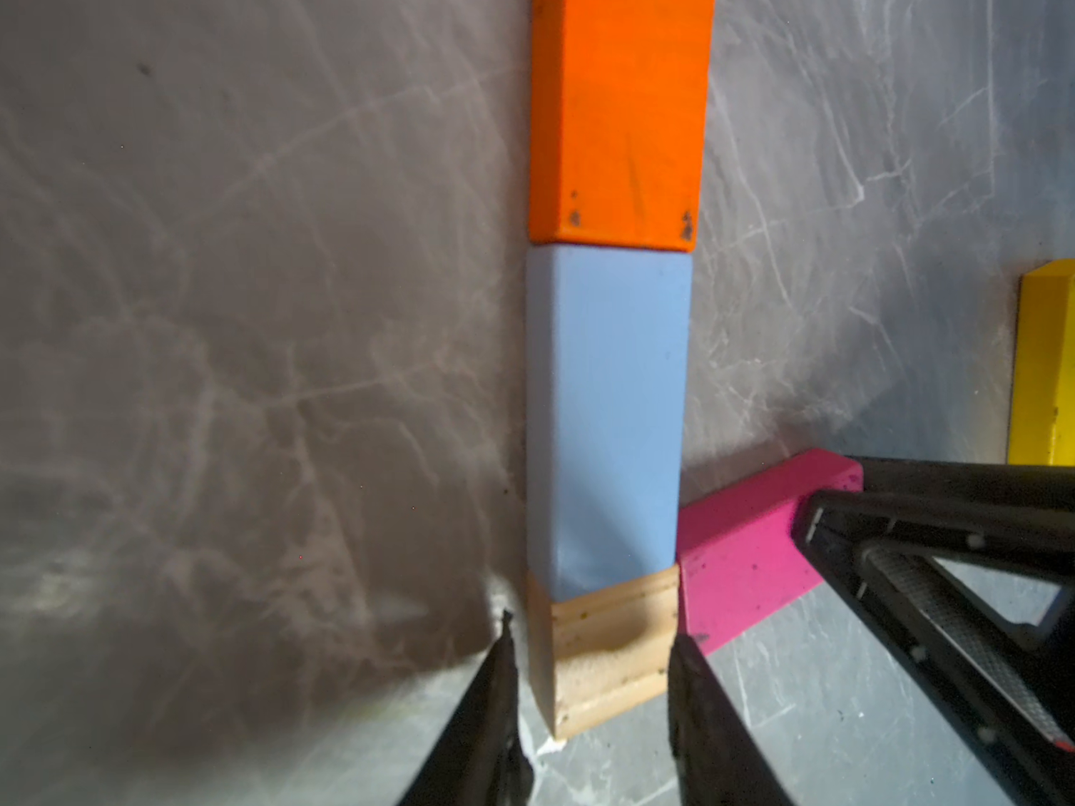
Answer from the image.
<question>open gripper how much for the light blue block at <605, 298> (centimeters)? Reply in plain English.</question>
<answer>The light blue block at <605, 298> is approximately 3.0 centimeters in width.</answer>
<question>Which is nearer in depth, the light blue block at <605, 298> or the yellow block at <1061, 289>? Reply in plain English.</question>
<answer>Between the light blue block at <605, 298> and the yellow block at <1061, 289>, the one closer to the camera is the light blue block.</answer>
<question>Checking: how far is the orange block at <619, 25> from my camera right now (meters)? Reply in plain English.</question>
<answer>From where the picture was taken, the orange block at <619, 25> is about 0.075 meters away.</answer>
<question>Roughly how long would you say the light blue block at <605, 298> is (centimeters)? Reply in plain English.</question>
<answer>The overall length of the light blue block at <605, 298> works out to 6.0 centimeters.</answer>
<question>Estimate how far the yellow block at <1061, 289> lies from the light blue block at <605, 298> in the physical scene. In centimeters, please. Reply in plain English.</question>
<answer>The segment joining the light blue block at <605, 298> and the yellow block at <1061, 289> has a length of 18.7 centimeters.</answer>
